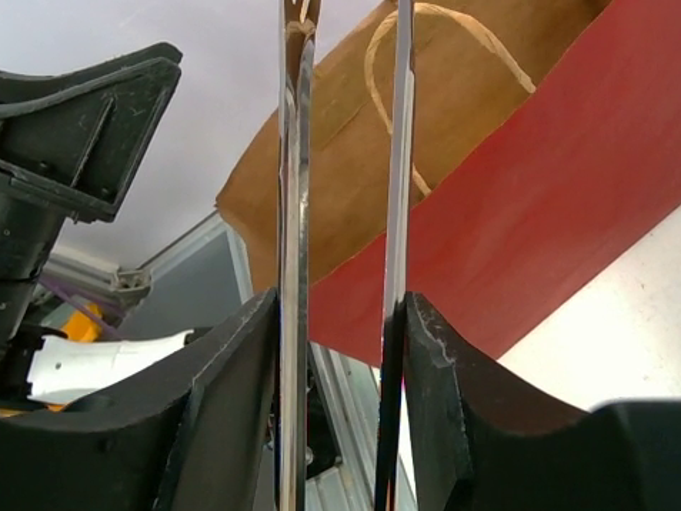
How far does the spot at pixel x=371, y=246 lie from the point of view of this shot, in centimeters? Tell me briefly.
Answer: Measured from the camera, the spot at pixel x=371, y=246 is 30.0 cm away.
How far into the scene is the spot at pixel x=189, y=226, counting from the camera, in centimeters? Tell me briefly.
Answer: The spot at pixel x=189, y=226 sits 82.7 cm from the camera.
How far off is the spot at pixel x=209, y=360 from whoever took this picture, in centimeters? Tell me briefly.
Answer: Along the camera's viewing axis, the spot at pixel x=209, y=360 is 9.7 cm out.
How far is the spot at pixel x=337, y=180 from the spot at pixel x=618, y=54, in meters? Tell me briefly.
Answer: Going straight from the spot at pixel x=337, y=180 to the spot at pixel x=618, y=54 covers 0.221 m.
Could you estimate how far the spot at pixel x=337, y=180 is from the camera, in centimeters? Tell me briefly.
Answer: The range from the camera to the spot at pixel x=337, y=180 is 44.2 cm.
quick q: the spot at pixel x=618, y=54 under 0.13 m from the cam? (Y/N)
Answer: N.
